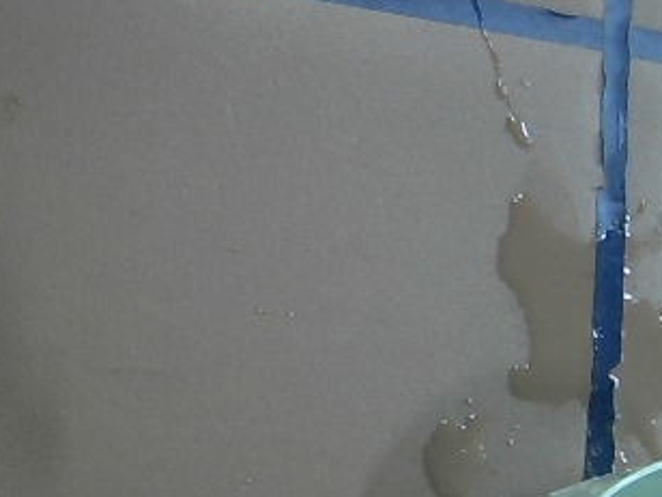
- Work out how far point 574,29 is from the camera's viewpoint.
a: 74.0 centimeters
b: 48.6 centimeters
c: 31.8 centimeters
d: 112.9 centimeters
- c
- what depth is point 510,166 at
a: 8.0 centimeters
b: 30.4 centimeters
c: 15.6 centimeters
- b
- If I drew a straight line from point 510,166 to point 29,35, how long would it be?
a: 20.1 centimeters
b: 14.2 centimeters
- b
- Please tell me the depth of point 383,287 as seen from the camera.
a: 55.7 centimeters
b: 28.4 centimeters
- b
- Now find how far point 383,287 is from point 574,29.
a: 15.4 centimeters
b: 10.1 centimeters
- b
